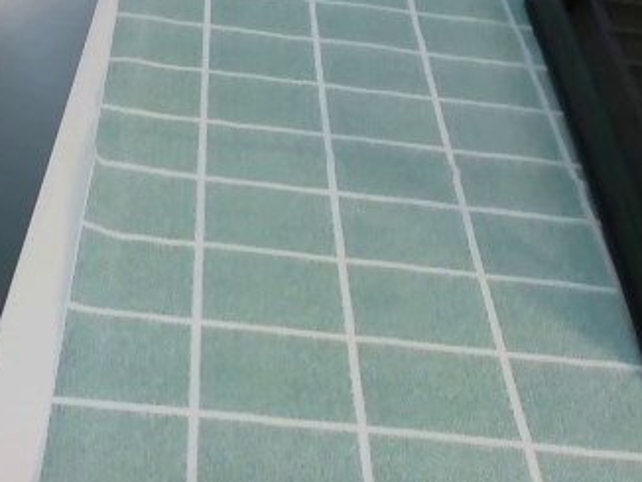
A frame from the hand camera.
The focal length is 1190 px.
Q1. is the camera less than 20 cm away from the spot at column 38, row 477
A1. no

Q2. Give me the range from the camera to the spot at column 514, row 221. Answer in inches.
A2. 18.6 in from the camera.

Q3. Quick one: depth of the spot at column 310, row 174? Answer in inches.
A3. The spot at column 310, row 174 sits about 18.8 in away.

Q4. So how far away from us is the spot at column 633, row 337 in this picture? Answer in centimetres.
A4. Around 42.4 cm.

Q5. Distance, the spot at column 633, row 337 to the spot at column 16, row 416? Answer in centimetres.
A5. Estimated: 21.3 cm.

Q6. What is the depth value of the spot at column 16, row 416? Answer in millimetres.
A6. 345 mm.

